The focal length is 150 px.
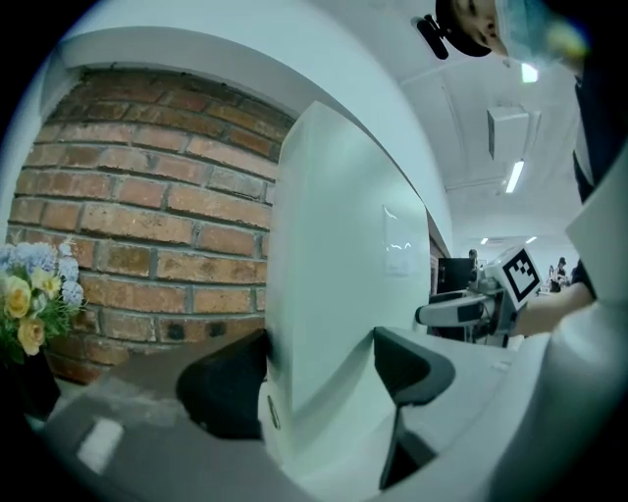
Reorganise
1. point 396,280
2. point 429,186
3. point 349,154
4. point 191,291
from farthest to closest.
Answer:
point 429,186
point 191,291
point 396,280
point 349,154

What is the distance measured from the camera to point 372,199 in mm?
95

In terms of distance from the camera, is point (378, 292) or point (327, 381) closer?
point (327, 381)

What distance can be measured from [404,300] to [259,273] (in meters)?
0.265

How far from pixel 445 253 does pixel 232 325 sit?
291.0 centimetres

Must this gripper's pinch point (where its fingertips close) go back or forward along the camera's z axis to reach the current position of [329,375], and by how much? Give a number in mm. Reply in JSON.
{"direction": "back", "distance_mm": 43}

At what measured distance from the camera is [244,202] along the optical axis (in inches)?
10.79

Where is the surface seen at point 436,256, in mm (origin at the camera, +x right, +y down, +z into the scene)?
(1524, 23, 1607)

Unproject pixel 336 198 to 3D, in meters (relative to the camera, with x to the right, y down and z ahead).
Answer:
(0.010, -0.030, 0.075)

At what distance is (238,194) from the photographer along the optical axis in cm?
26.6

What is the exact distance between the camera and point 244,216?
10.82 inches

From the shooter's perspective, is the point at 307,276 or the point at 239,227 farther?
the point at 239,227

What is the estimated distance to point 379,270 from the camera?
0.096m

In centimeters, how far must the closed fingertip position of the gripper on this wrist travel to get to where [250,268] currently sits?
22.4

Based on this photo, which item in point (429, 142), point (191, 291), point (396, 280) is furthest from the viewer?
point (429, 142)

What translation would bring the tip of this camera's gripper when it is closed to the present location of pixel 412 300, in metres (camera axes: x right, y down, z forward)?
(0.082, -0.010, 0.012)

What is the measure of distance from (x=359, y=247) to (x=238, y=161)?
32.5 centimetres

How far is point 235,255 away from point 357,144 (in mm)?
267

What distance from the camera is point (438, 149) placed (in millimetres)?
1750

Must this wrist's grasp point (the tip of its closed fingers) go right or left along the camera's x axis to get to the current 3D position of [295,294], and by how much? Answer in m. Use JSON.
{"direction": "left", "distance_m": 0.017}

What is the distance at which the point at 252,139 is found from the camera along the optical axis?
274 mm

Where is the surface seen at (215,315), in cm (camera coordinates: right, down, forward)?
(-19.1, 11.3, 23.2)

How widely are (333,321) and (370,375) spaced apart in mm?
65

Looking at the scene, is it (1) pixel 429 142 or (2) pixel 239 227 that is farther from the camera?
(1) pixel 429 142

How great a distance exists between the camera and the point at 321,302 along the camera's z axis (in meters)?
0.066

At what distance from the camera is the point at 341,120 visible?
0.264 ft

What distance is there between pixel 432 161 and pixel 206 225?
6.791 feet
